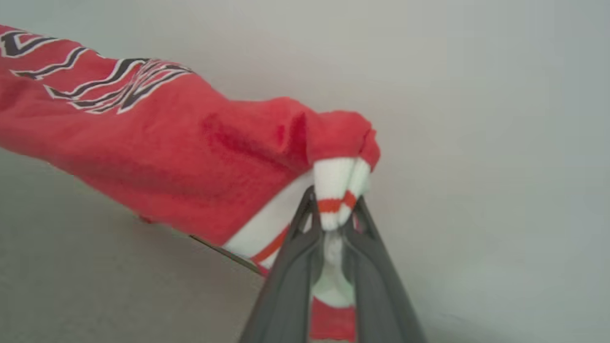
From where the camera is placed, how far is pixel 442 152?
28.6 cm

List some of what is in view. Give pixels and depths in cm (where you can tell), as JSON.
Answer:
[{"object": "pale wall", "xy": [550, 113], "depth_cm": 22.4}, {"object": "garment", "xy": [138, 130]}]

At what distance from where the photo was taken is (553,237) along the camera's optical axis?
0.285 m

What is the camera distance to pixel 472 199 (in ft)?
0.992

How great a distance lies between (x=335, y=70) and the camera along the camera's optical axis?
28.6 cm

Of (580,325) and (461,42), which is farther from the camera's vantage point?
(580,325)

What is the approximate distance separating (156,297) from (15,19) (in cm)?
49.5

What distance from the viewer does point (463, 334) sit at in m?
0.450

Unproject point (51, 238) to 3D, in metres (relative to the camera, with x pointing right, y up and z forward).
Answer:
(-0.280, -0.074, 0.340)

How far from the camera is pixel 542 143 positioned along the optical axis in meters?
0.239

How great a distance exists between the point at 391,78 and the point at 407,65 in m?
0.018

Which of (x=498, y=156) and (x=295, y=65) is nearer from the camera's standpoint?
(x=498, y=156)

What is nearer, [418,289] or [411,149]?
[411,149]

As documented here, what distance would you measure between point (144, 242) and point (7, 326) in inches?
5.23

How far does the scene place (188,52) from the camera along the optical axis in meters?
0.353

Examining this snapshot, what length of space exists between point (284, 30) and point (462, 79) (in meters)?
0.167

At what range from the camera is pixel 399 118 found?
0.937 ft

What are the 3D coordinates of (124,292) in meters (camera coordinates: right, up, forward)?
(-0.182, -0.123, 0.308)
